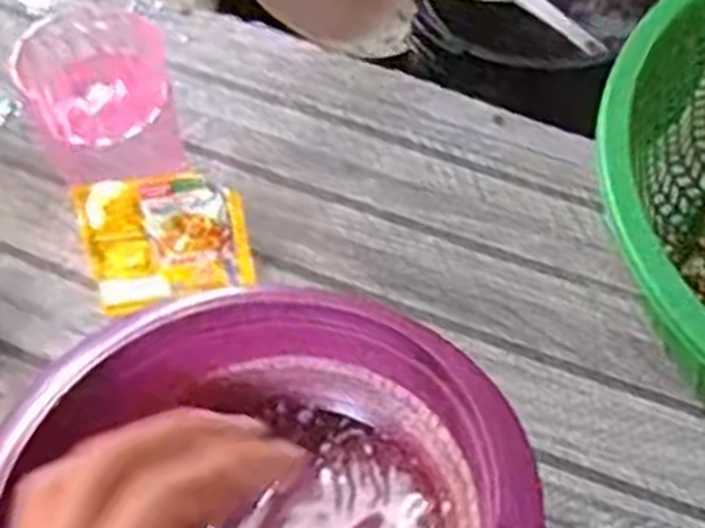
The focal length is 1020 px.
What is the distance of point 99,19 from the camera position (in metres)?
0.569

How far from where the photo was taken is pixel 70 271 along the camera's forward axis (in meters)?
0.609

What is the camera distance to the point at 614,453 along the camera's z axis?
1.708 feet

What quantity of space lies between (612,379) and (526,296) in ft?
0.233

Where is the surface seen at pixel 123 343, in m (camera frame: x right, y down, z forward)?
(-0.104, 0.037, 0.491)

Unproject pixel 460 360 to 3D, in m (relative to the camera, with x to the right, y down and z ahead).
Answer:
(0.050, 0.044, 0.455)

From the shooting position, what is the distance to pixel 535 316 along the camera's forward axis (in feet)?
1.886

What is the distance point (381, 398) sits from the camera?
0.505 m

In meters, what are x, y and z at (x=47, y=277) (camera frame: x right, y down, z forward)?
(-0.170, 0.008, 0.604)

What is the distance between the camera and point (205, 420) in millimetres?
337

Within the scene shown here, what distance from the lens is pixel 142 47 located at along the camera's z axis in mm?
583

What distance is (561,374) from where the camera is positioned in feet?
1.809

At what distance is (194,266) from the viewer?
1.935ft

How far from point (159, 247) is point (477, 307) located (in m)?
0.181
